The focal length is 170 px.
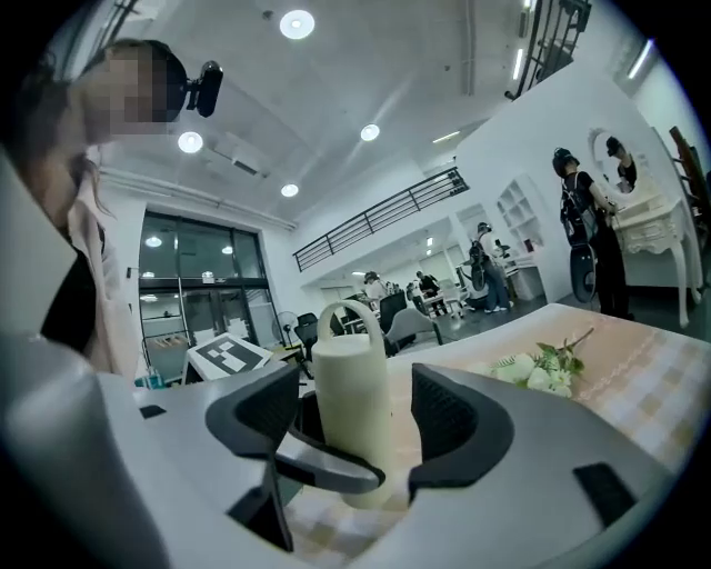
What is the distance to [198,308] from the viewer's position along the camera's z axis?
314.8 centimetres

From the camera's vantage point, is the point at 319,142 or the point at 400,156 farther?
the point at 400,156

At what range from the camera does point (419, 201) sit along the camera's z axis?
4493 millimetres

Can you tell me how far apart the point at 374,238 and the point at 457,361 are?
4705mm

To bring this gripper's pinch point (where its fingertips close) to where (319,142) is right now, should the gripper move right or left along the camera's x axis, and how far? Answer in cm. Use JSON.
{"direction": "left", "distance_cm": 94.5}

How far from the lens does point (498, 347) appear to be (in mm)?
387

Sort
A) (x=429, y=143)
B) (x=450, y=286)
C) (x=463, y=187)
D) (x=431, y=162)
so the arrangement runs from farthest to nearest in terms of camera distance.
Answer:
(x=431, y=162) → (x=429, y=143) → (x=463, y=187) → (x=450, y=286)

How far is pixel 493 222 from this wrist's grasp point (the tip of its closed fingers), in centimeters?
460.3

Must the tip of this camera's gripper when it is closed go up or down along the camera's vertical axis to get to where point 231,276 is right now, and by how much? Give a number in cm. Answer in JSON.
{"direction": "up", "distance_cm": 20.8}

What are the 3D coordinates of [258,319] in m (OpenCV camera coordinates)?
(-2.753, 1.107, 4.469)

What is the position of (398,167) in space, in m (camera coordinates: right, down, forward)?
(1.472, -3.700, 4.726)

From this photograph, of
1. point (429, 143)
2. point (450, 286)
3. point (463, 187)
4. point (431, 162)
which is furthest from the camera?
point (431, 162)

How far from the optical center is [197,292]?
10.538 ft

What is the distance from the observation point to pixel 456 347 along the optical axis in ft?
1.734

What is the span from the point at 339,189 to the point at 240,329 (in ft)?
18.237

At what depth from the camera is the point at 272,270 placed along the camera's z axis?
204.40 inches

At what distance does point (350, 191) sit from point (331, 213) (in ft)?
3.350

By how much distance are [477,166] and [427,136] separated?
280.4 cm

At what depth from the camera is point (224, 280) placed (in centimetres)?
386.0

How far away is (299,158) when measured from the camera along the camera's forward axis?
13.781 feet

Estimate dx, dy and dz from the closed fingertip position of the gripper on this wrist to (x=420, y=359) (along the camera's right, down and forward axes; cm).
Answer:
(25.5, 23.2, 45.2)

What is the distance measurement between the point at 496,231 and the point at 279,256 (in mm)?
6413

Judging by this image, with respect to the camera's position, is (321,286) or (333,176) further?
(321,286)

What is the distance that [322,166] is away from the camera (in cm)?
468.5

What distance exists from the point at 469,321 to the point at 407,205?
3.590 meters

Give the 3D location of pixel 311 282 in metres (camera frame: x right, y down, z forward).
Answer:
(-1.509, 0.045, 6.059)

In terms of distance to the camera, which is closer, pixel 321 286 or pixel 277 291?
pixel 277 291
